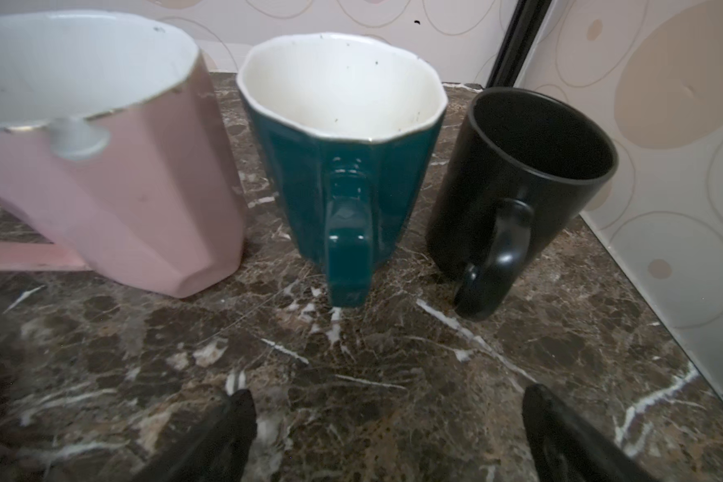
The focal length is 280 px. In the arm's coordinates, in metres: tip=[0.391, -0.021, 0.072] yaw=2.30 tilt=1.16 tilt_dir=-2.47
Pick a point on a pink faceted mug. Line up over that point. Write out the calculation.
Pink faceted mug: pixel (125, 192)
Where the gripper would land: (374, 428)
Error right in the picture ~ -0.102 m
Error up in the picture ~ 0.059 m
Picture right, in the arm's axes = (cos(yaw), sin(yaw)) = (cos(2.30), sin(2.30)) = (-0.666, 0.746)
Picture up, in the arm's axes = (-sin(yaw), cos(yaw)) = (-0.746, -0.666)
Move = error right * picture right + error up * picture up = -0.102 * (-0.666, 0.746) + 0.059 * (-0.746, -0.666) = (0.024, -0.115) m
Goal = tip + move = (0.391, -0.021) + (0.024, -0.115) = (0.415, -0.136) m
Distance to move = sqrt(0.024**2 + (-0.115)**2) = 0.117 m
Lined up already (within 0.02 m)? 0.117 >= 0.02, so no
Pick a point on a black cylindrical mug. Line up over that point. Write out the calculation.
Black cylindrical mug: pixel (522, 192)
Where the gripper would land: (374, 428)
Error right in the picture ~ 0.059 m
Error up in the picture ~ 0.077 m
Picture right, in the arm's axes = (cos(yaw), sin(yaw)) = (cos(2.30), sin(2.30)) = (-0.666, 0.746)
Picture up, in the arm's axes = (-sin(yaw), cos(yaw)) = (-0.746, -0.666)
Move = error right * picture right + error up * picture up = 0.059 * (-0.666, 0.746) + 0.077 * (-0.746, -0.666) = (-0.097, -0.007) m
Goal = tip + move = (0.391, -0.021) + (-0.097, -0.007) = (0.294, -0.028) m
Distance to move = sqrt((-0.097)**2 + (-0.007)**2) = 0.097 m
Lined up already (within 0.02 m)? 0.097 >= 0.02, so no
